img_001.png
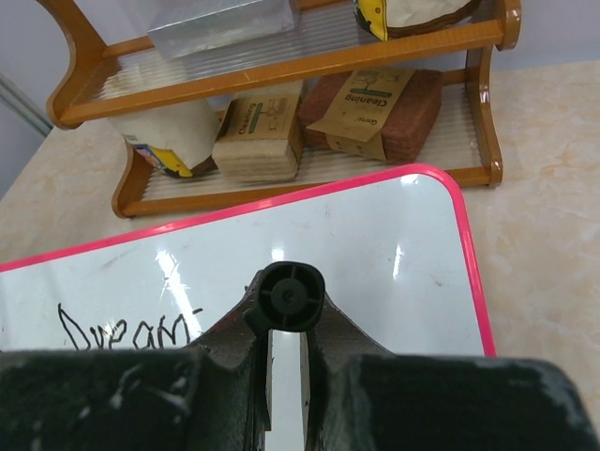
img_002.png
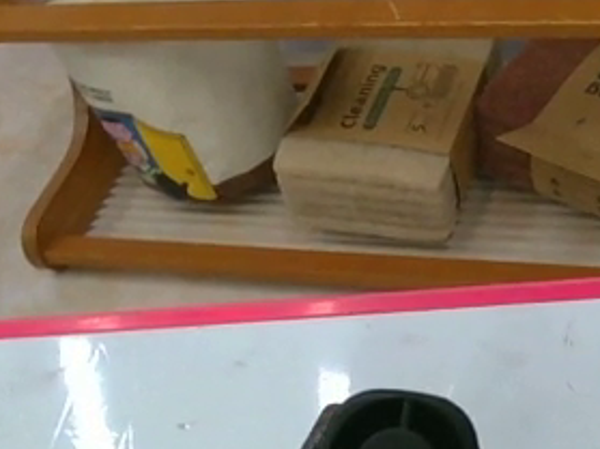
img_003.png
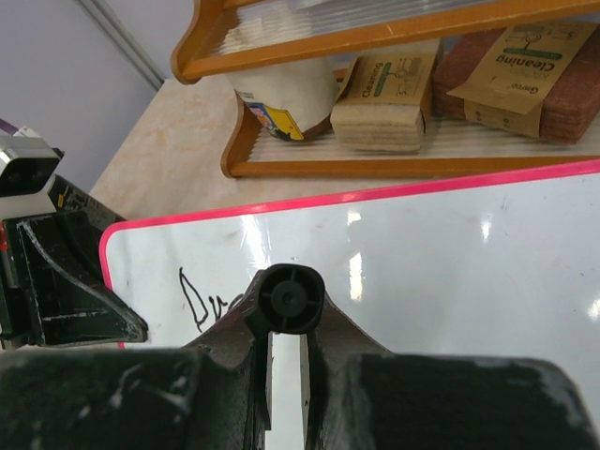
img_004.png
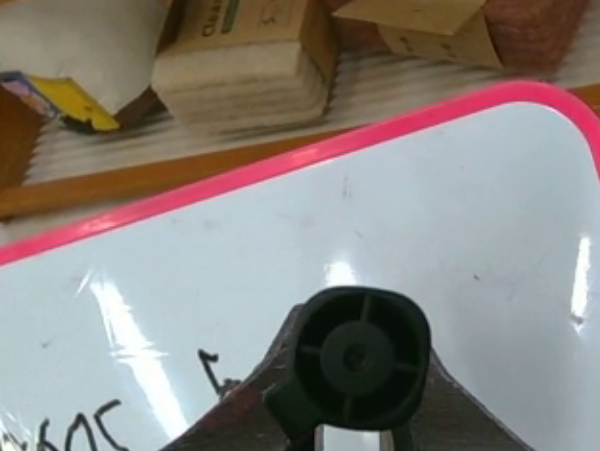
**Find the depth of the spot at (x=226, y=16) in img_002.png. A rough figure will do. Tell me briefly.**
Its depth is about 17 inches.

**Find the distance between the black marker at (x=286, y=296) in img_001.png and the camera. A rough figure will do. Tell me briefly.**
3 inches from the camera.

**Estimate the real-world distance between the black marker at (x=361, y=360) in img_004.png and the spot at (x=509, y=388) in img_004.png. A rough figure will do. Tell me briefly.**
Estimated: 6 inches.

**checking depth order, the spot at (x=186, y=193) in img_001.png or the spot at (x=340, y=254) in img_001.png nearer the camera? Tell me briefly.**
The spot at (x=340, y=254) in img_001.png is closest.

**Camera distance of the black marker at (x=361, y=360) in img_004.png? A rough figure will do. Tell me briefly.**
3 inches.

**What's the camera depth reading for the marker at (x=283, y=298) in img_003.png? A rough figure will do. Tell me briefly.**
3 inches, roughly.

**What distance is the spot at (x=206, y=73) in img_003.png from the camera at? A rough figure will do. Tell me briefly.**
Roughly 16 inches from the viewpoint.

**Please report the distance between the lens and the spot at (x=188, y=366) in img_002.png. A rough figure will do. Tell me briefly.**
Maybe 10 inches.

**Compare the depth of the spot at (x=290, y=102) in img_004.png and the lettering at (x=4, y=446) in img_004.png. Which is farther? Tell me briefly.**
The spot at (x=290, y=102) in img_004.png.

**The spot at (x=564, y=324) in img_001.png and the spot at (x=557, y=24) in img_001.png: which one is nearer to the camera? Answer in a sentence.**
It looks like the spot at (x=564, y=324) in img_001.png is nearer.

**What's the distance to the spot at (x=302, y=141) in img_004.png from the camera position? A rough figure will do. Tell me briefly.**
18 inches or so.

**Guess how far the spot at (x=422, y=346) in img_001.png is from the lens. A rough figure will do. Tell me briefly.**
Somewhere near 8 inches.

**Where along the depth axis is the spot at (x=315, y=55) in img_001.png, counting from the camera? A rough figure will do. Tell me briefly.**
Around 14 inches.

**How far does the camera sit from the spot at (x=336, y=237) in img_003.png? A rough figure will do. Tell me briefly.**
Approximately 8 inches.

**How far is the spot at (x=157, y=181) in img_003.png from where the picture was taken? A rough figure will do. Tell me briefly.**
24 inches, roughly.

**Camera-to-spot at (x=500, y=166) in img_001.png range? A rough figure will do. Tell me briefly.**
14 inches.

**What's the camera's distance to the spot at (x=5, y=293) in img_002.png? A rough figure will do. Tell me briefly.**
22 inches, roughly.

